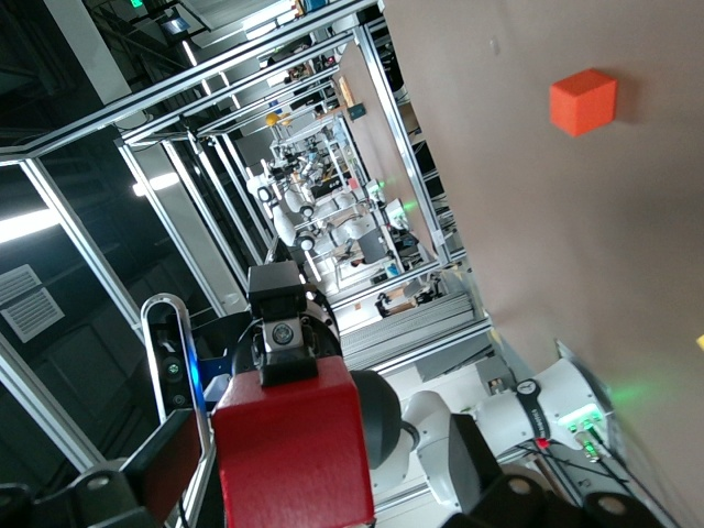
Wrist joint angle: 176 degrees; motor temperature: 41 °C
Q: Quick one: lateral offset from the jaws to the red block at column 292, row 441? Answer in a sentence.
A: The side offset from the fingertips to the red block at column 292, row 441 works out to 0.012 meters left.
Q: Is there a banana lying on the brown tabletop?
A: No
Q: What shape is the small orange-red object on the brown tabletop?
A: A cube
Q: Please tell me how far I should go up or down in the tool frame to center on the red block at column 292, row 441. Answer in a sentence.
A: The TCP, moving up or down in the tool frame to center on the red block at column 292, row 441, needs to go 0.002 meters down.
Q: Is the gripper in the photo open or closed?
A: Open
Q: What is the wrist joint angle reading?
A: The wrist joint angle reads 176 degrees.
